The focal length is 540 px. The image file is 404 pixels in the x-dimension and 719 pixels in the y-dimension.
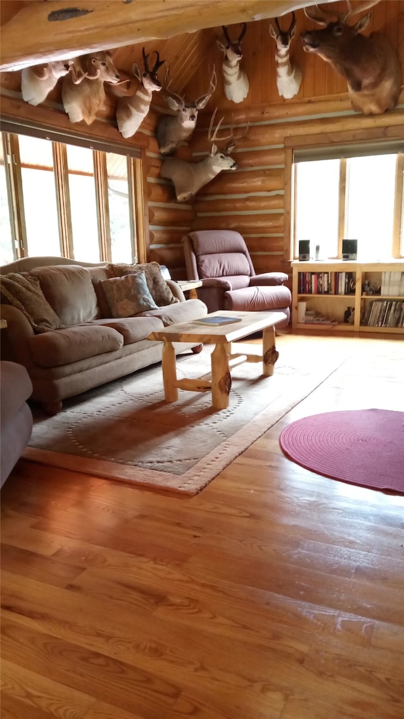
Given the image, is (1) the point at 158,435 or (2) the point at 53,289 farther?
(2) the point at 53,289

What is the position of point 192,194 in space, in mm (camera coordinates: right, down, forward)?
(-115, -2079, 6816)

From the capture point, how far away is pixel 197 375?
168 inches

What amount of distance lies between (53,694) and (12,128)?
4201mm

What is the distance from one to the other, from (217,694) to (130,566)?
607mm

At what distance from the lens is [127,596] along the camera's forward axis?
1692mm

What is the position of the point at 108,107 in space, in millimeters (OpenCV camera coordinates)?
(-952, -2573, 5535)

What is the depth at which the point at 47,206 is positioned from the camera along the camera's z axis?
511 cm

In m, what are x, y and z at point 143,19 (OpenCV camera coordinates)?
(-0.30, -1.73, 2.75)

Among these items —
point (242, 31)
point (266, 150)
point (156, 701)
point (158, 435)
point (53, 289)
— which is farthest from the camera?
point (266, 150)

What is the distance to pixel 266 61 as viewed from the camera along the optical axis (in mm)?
6445

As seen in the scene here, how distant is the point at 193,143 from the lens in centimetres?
698

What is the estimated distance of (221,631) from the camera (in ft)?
5.03

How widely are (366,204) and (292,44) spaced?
79.2 inches

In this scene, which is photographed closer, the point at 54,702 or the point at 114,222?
the point at 54,702

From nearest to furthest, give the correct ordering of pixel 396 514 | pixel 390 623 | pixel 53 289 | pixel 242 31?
1. pixel 390 623
2. pixel 396 514
3. pixel 53 289
4. pixel 242 31

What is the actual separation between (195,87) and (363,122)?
84.9 inches

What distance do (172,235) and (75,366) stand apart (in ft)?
12.4

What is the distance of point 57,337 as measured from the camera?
11.1ft

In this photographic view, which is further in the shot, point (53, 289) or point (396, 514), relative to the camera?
point (53, 289)

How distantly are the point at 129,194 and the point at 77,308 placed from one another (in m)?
2.52

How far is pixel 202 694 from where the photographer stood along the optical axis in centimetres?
132

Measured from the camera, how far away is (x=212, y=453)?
2758 millimetres
